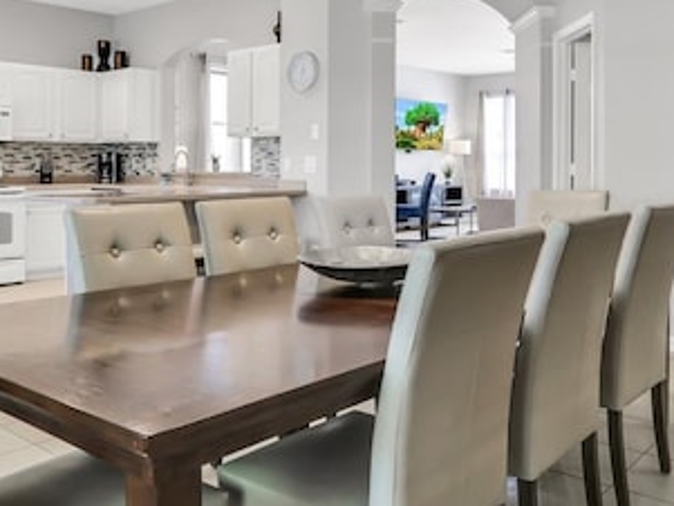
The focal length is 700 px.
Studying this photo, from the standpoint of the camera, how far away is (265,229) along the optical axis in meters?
2.86

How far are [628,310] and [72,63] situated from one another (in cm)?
654

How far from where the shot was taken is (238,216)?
2795 millimetres

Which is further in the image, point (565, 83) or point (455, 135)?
point (455, 135)

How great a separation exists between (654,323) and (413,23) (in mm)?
6232

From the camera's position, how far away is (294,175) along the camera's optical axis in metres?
5.10

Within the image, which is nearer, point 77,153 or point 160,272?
point 160,272

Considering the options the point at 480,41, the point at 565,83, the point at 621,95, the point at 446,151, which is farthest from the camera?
the point at 446,151

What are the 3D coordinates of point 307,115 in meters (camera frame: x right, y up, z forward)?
(-0.19, 0.98, 4.98)

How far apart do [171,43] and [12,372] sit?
586 centimetres

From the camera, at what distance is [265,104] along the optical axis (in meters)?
5.74

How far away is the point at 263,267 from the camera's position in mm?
2750

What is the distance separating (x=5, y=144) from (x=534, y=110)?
4.97 meters

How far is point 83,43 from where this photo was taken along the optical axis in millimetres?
7302

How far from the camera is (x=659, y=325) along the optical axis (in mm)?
2378

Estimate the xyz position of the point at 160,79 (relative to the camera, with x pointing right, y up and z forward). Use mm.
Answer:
(-1667, 1688, 6914)

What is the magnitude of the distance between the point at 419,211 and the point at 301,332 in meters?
7.83

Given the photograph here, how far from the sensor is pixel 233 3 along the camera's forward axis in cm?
618

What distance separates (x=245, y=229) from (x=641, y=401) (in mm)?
1975

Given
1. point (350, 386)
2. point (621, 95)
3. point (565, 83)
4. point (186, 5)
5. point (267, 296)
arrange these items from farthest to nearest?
1. point (186, 5)
2. point (565, 83)
3. point (621, 95)
4. point (267, 296)
5. point (350, 386)

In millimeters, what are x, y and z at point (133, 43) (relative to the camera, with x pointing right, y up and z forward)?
(-2016, 2128, 7239)

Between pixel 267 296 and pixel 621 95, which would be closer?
pixel 267 296

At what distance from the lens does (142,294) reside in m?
2.24
